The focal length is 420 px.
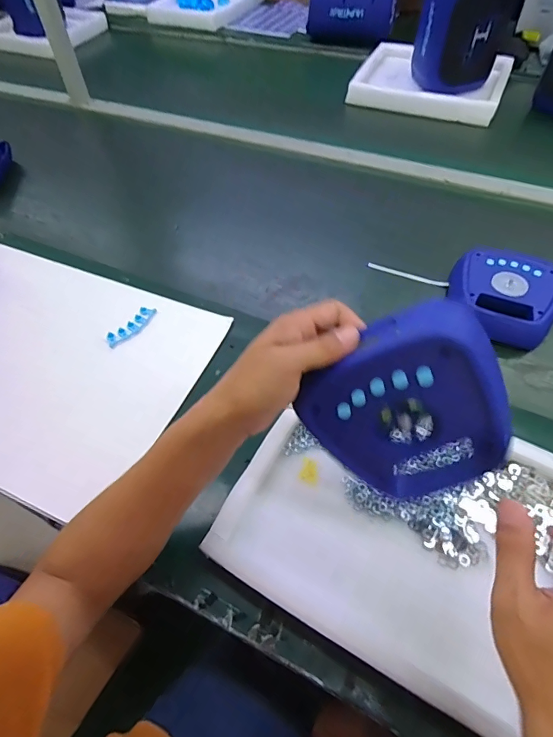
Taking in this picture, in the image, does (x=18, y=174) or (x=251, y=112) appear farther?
(x=251, y=112)

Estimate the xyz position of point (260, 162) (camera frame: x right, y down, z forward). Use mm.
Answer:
(-40, -498, 1032)

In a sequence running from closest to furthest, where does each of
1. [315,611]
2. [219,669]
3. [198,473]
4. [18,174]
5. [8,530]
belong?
1. [198,473]
2. [315,611]
3. [219,669]
4. [8,530]
5. [18,174]

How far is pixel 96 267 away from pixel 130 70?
1360mm

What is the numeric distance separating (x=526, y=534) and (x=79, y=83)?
4.536 feet

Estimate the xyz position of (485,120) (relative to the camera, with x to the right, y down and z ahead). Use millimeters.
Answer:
(479, -568, 1006)

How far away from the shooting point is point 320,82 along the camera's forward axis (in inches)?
54.72

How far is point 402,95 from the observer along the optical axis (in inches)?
41.04

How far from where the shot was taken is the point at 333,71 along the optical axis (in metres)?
1.35

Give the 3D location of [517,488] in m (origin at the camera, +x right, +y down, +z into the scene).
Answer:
(0.275, 0.138, 0.491)

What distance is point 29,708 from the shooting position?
27.8 centimetres

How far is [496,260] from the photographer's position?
27.65 inches

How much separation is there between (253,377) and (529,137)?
113.0 cm

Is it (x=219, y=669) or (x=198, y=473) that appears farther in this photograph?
(x=219, y=669)

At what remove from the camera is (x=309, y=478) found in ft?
1.64

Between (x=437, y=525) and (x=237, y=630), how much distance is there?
24.4 centimetres

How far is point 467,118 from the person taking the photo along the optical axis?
101.8 cm

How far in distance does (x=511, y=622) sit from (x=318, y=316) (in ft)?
0.83

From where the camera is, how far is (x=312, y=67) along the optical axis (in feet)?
4.50

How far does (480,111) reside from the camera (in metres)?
1.01

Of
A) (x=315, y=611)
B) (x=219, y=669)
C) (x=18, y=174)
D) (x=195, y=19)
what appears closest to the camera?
(x=315, y=611)

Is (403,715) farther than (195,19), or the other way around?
(195,19)

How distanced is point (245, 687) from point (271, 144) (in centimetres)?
113.2
